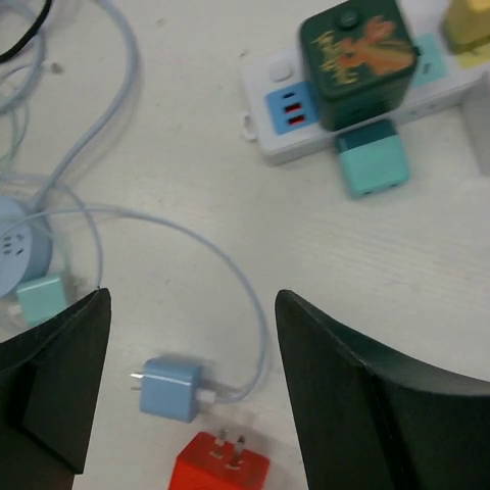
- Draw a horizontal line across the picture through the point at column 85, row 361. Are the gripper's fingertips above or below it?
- Above.
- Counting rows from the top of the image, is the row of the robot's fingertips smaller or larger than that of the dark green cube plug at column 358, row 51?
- Larger.
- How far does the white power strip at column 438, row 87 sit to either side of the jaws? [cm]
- 16.3 centimetres right.
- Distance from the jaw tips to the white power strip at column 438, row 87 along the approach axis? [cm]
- Approx. 17.2 centimetres.
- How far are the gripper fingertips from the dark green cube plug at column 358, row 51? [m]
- Approx. 0.179 metres.
